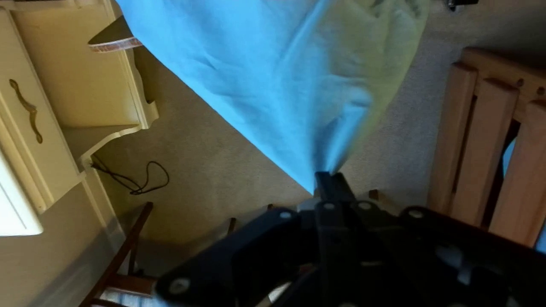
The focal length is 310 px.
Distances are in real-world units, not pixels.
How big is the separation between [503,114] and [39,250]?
5.075 feet

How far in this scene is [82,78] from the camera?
1.034 m

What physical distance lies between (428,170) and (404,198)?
0.530 ft

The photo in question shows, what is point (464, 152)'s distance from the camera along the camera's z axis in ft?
3.659

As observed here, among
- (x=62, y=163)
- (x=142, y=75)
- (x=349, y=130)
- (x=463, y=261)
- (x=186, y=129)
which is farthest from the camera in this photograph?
(x=186, y=129)

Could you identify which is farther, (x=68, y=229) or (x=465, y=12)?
(x=68, y=229)

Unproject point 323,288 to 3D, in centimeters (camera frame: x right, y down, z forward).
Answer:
(1.2, 3.2, 7.5)

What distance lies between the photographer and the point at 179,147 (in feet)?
4.293

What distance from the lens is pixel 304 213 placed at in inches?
5.18

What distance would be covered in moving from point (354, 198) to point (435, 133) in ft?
4.141

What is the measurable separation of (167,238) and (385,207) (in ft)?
3.492

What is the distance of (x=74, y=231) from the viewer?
4.187 ft

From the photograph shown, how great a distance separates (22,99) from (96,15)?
427mm

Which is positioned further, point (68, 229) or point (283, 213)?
point (68, 229)

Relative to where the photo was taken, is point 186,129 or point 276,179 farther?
point 276,179

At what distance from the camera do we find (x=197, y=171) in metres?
1.363

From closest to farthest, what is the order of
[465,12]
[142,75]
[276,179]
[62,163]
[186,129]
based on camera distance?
[62,163] → [465,12] → [142,75] → [186,129] → [276,179]

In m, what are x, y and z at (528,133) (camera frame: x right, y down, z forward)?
(0.618, -0.055, 0.765)

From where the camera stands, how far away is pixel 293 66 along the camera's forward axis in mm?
164

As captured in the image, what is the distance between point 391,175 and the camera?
134.1 cm

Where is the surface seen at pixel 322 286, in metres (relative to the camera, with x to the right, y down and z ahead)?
(0.012, 0.032, 0.076)

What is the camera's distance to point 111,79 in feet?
3.416

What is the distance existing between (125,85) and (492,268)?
114.5 cm
